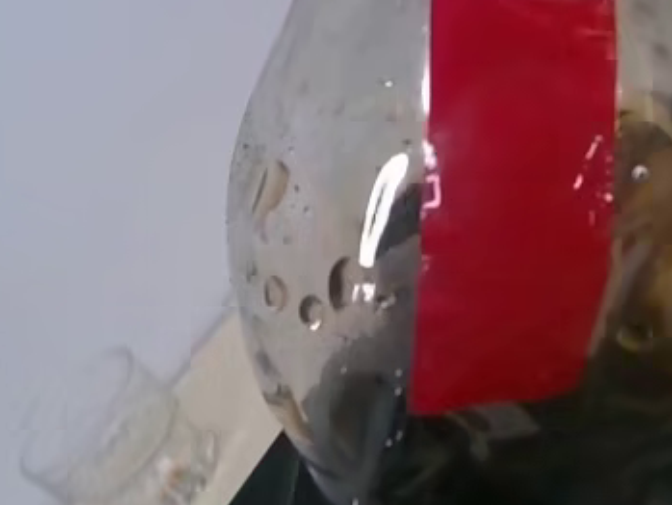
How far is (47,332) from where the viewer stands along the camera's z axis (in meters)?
0.50

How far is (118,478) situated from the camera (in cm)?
45.9

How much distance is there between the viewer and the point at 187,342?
21.21 inches

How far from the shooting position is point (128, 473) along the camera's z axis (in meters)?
0.46

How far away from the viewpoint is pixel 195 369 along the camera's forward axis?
1.702ft
